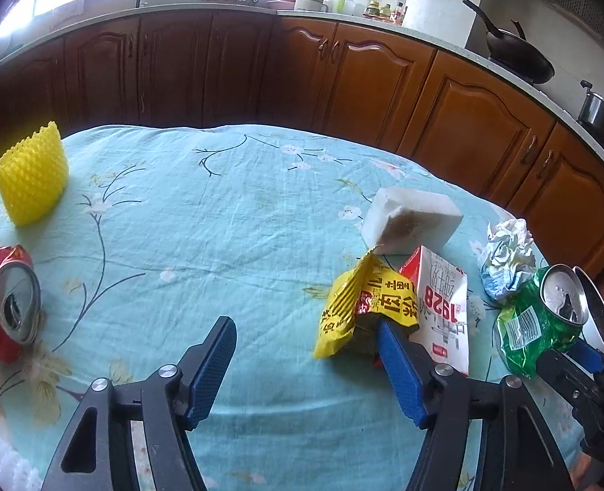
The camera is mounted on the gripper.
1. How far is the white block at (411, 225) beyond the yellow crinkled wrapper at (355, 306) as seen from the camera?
It's 65 mm farther away.
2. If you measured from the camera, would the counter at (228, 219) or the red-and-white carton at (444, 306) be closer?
That's the red-and-white carton.
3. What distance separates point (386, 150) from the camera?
Roughly 906 mm from the viewpoint.
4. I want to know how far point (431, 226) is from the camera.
Maybe 182 mm.
